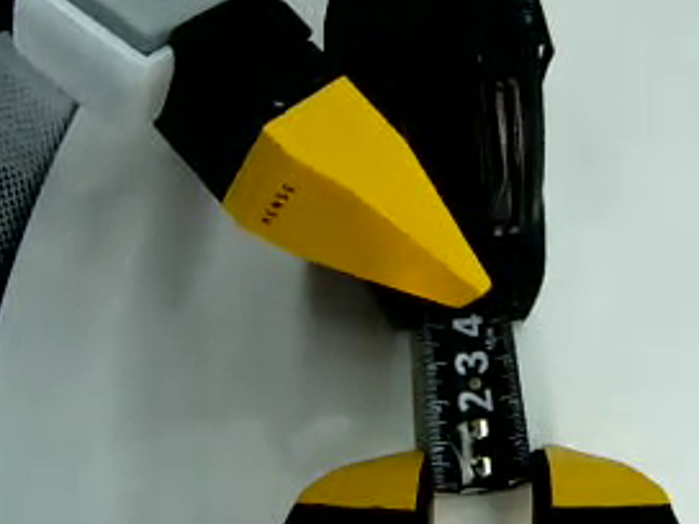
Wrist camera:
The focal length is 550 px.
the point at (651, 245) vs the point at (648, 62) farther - The point at (648, 62).
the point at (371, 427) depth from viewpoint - 15 cm.
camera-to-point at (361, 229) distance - 10 cm.
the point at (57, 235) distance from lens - 22 cm.
